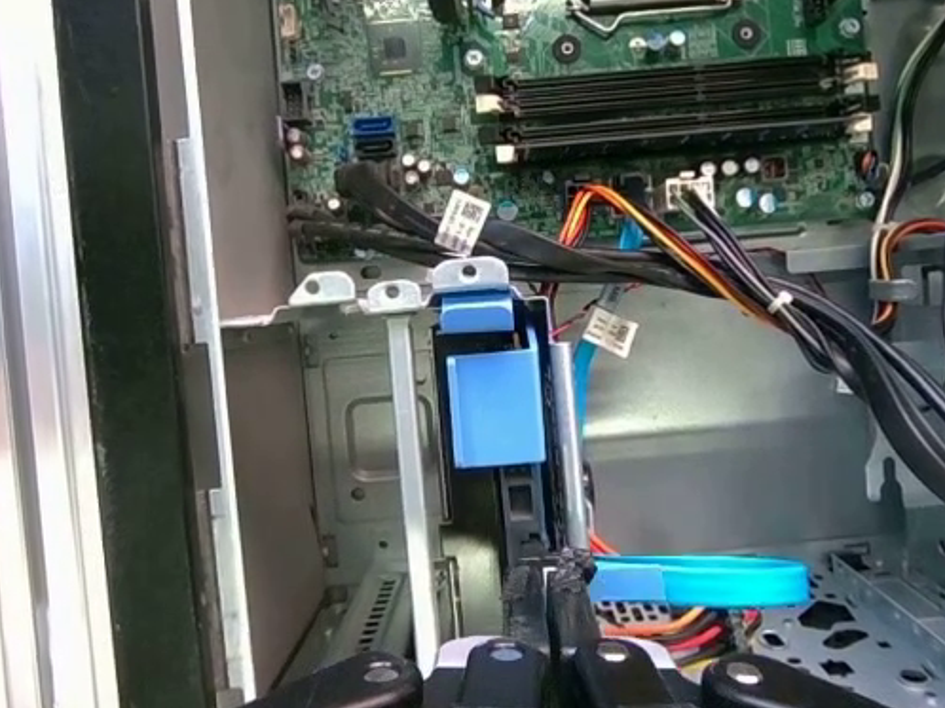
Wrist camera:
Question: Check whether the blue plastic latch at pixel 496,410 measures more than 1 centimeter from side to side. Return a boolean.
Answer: True

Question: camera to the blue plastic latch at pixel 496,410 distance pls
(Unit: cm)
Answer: 17.2

